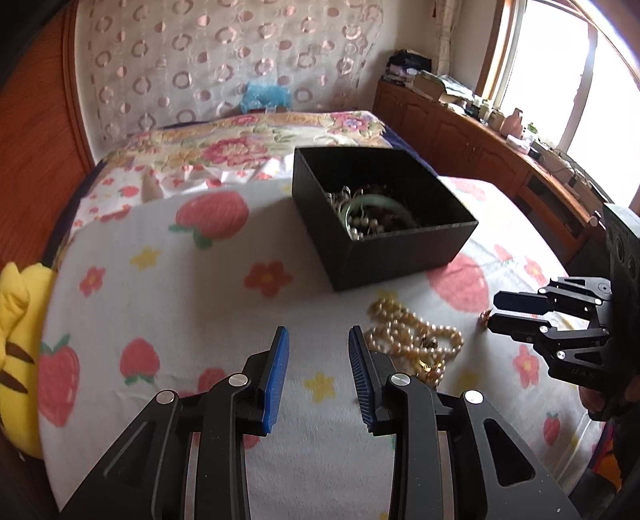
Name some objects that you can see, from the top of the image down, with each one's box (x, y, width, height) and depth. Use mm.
- cardboard box: [409, 74, 53, 30], 1207 mm
- wooden cabinet: [373, 82, 33, 49], 1620 mm
- blue plastic bag: [239, 83, 53, 31], 1461 mm
- wooden cabinet: [397, 96, 37, 61], 1488 mm
- wooden cabinet: [424, 107, 53, 70], 1225 mm
- wooden cabinet: [461, 134, 67, 65], 1046 mm
- black box: [292, 147, 186, 144], 155 mm
- jewelry pile: [326, 185, 93, 55], 216 mm
- green bangle: [340, 194, 79, 38], 213 mm
- pearl necklace: [364, 298, 100, 91], 155 mm

